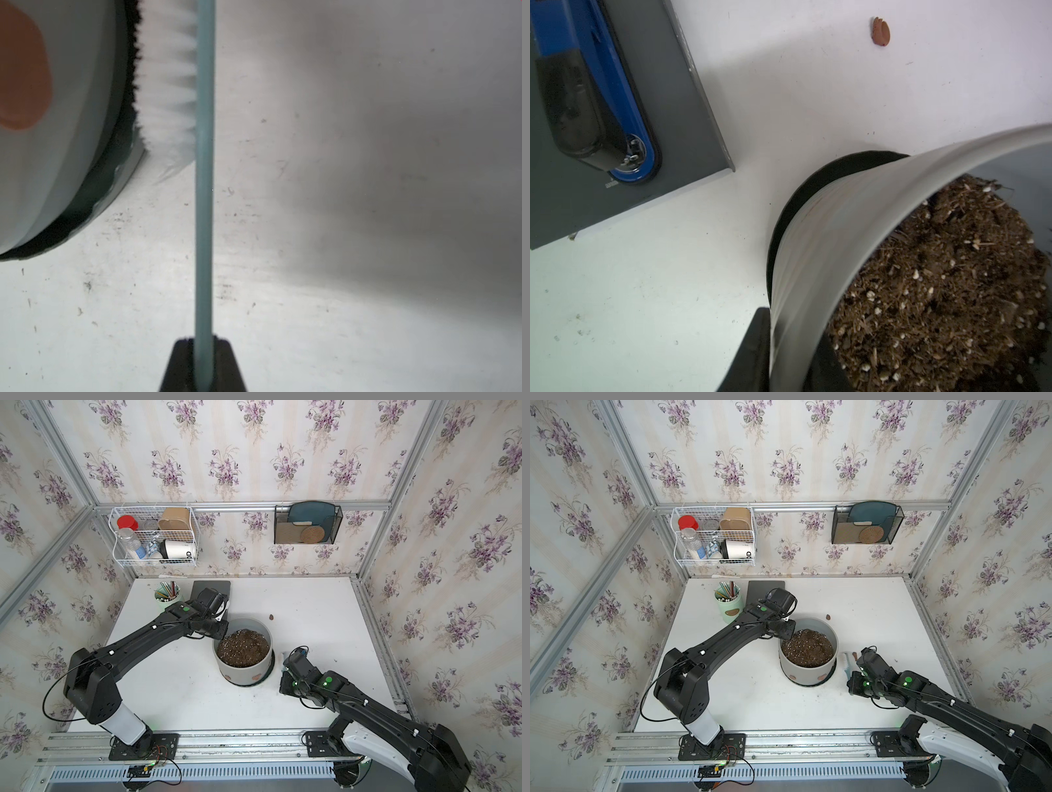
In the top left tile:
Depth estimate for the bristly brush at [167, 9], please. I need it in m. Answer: 0.080 meters
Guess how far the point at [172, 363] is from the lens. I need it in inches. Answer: 3.4 inches
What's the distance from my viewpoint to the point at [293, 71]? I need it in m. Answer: 0.137 meters
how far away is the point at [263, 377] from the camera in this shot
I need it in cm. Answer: 16.7 centimeters
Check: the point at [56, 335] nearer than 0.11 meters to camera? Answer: No
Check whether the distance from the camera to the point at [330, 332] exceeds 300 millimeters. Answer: No
